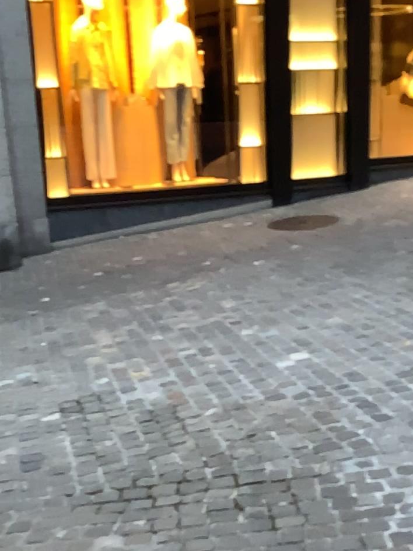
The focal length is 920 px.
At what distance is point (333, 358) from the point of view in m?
4.76

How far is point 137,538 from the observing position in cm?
297

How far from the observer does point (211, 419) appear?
408 centimetres

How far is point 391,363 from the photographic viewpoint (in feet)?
14.9

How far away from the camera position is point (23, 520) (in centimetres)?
325

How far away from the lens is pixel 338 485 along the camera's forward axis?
10.4 ft

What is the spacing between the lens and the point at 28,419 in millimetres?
4459
